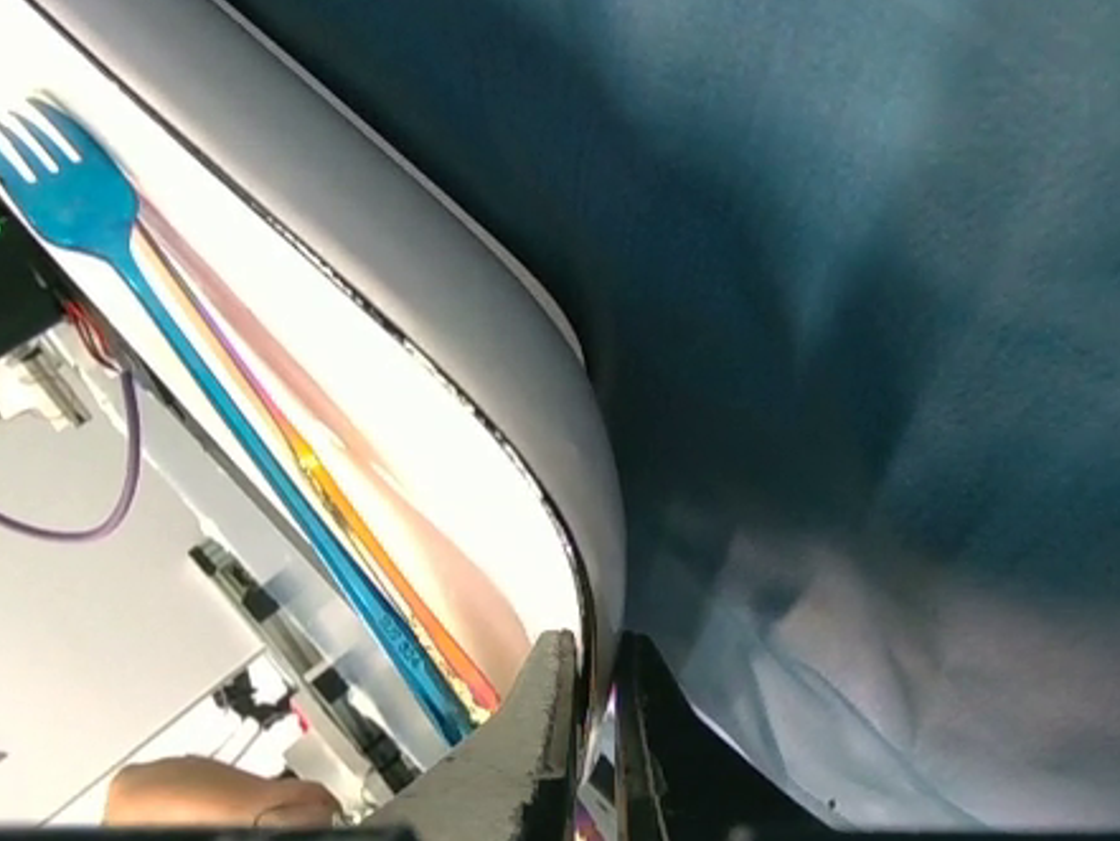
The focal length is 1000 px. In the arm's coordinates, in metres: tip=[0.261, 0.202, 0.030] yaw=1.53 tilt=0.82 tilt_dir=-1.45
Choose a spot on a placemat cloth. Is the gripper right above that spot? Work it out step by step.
Placemat cloth: at (1004, 283)
Spot straight below the gripper: (696, 563)
Gap right in the picture: about 0.028 m
Gap up in the picture: about 0.079 m
Picture right, in the arm's axes = (cos(yaw), sin(yaw)) = (cos(1.53), sin(1.53)) = (0.041, 0.999)
Picture up, in the arm's axes = (-sin(yaw), cos(yaw)) = (-0.999, 0.041)
Move = gap right * picture right + gap up * picture up = 0.028 * (0.041, 0.999) + 0.079 * (-0.999, 0.041) = (-0.078, 0.031) m
Goal = tip + move = (0.261, 0.202) + (-0.078, 0.031) = (0.183, 0.233) m
Distance to move = sqrt((-0.078)^2 + 0.031^2) = 0.084 m
Lined up (within 0.02 m)? 0.084 >= 0.02, so no
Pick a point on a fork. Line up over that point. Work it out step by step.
Fork: at (102, 219)
Spot straight below the gripper: (696, 563)
Gap right in the picture: about -0.153 m
Gap up in the picture: about -0.007 m (measured in the arm's xy plane; from this camera angle, the point appears above the landing spot)
Picture right, in the arm's axes = (cos(yaw), sin(yaw)) = (cos(1.53), sin(1.53)) = (0.041, 0.999)
Picture up, in the arm's axes = (-sin(yaw), cos(yaw)) = (-0.999, 0.041)
Move = gap right * picture right + gap up * picture up = -0.153 * (0.041, 0.999) + (-0.007) * (-0.999, 0.041) = (0.001, -0.153) m
Goal = tip + move = (0.261, 0.202) + (0.001, -0.153) = (0.262, 0.049) m
Distance to move = sqrt(0.001^2 + (-0.153)^2) = 0.153 m
Lined up before moving (within 0.02 m)? 0.153 >= 0.02, so no
